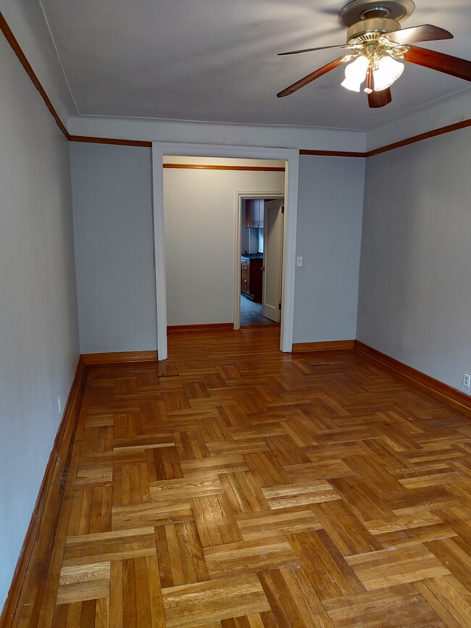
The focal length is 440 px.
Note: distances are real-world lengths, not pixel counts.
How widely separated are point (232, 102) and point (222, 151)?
900 millimetres

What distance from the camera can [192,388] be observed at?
4.02 m

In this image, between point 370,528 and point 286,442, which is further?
point 286,442

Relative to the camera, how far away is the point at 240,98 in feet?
11.7

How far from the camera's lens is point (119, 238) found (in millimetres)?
4516

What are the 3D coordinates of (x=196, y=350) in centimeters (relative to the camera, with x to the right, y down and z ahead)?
(-47, 44, 530)

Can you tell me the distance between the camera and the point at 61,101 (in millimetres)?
3562

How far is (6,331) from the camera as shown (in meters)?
1.69

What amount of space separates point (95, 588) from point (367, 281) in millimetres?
4133

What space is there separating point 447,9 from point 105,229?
334 centimetres

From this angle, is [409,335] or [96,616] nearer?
[96,616]

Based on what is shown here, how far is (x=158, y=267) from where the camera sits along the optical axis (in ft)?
15.2

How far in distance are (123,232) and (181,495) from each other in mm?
2902

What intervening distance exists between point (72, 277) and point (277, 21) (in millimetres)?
2770

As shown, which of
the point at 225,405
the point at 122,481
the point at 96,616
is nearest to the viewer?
the point at 96,616

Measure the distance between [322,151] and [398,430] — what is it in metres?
3.07

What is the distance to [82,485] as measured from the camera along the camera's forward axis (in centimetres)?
250

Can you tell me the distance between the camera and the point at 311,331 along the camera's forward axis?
5203mm

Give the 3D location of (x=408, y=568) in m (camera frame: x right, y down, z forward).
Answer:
(0.74, 1.10, 1.91)

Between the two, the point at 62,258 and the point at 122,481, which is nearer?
the point at 122,481

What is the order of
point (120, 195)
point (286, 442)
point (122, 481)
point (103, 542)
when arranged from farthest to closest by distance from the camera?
point (120, 195)
point (286, 442)
point (122, 481)
point (103, 542)

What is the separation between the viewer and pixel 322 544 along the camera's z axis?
2055mm

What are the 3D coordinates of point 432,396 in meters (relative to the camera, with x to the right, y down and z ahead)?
(1.70, 0.71, 3.83)
